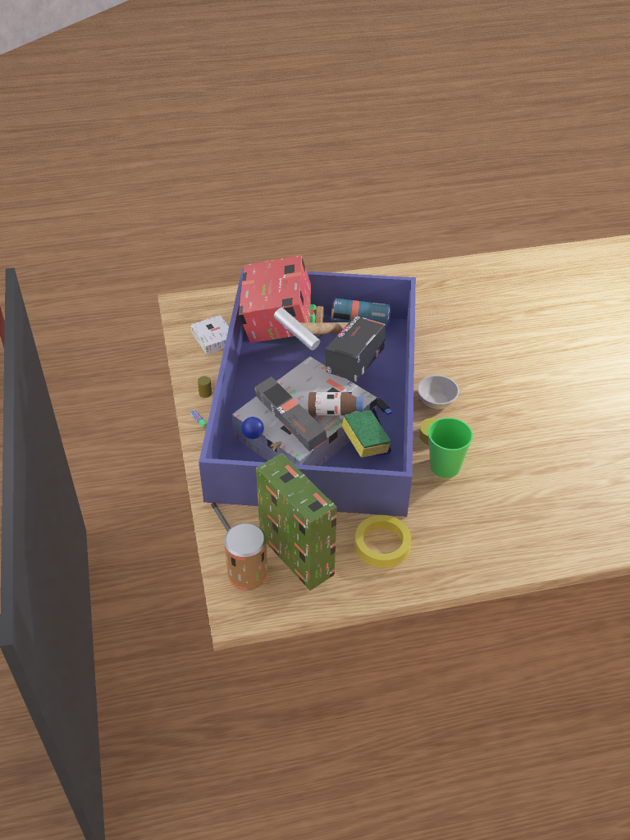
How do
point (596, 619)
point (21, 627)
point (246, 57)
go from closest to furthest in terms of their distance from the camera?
point (21, 627) < point (596, 619) < point (246, 57)

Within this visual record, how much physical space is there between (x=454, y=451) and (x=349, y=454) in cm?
22.9

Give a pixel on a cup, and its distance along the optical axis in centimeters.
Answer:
(448, 439), 193.9 centimeters

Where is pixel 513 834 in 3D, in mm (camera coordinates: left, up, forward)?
(-478, -996, 2295)

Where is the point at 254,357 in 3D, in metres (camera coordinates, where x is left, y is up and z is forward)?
(0.137, 0.142, 2.168)

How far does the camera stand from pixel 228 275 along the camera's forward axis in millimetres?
3793

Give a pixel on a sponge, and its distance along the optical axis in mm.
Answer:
[366, 433], 1876 mm

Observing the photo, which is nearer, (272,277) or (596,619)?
(272,277)

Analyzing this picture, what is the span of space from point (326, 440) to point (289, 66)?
3.669 metres

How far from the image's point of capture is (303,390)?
1.996 m

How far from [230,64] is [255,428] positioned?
3702mm

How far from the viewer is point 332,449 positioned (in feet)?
6.391

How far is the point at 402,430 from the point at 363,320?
0.255 metres

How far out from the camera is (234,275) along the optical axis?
3.793 meters

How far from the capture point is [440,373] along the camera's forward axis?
2.139 metres

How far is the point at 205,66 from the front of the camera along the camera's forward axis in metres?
5.018

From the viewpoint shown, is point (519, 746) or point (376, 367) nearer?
point (376, 367)

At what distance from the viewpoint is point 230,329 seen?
6.747 ft

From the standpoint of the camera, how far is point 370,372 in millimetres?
2135
